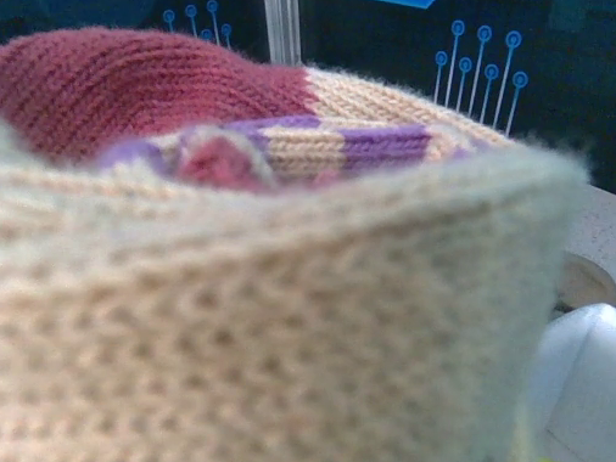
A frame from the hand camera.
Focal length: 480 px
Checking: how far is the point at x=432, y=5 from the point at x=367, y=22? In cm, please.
around 11.9 cm

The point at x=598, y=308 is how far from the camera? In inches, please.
around 9.2 in

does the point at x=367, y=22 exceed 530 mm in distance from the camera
yes

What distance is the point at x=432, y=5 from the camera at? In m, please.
around 0.591 m

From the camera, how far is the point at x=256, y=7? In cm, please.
around 79.2 cm

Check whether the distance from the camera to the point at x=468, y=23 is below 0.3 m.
no

